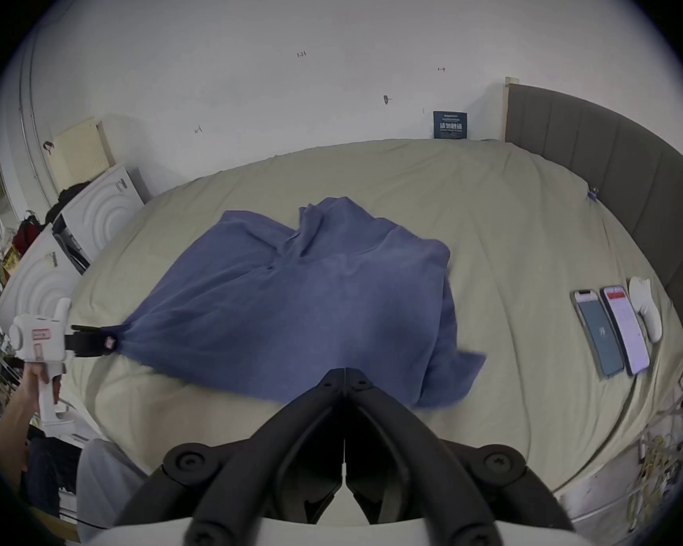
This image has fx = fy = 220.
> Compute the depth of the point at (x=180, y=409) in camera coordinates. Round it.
20 centimetres.
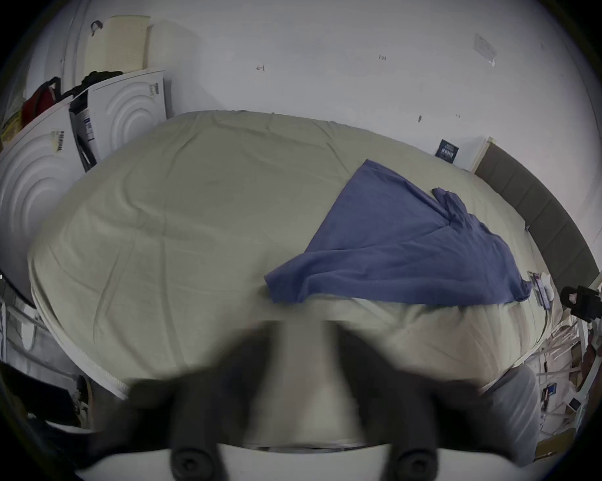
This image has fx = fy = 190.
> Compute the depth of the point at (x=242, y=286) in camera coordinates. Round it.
18 centimetres.
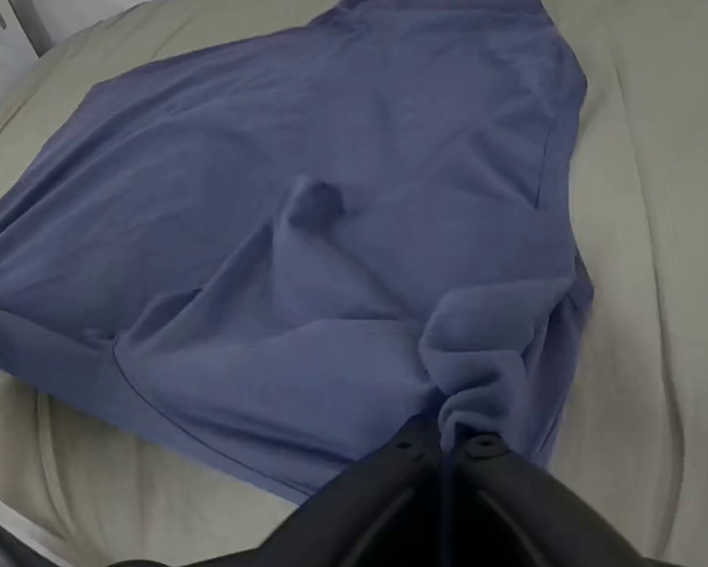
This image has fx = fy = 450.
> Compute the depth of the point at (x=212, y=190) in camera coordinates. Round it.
30 centimetres.
